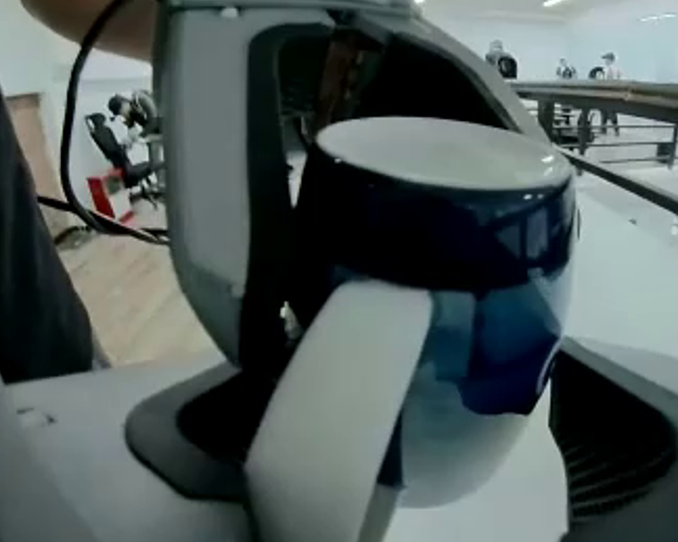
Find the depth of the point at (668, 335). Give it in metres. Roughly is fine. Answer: Estimated at 0.23 metres.
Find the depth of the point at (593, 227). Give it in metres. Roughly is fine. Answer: Estimated at 0.43 metres.
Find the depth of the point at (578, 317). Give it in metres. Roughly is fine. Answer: Estimated at 0.30 metres.
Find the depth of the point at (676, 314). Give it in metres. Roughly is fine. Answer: Estimated at 0.24 metres.
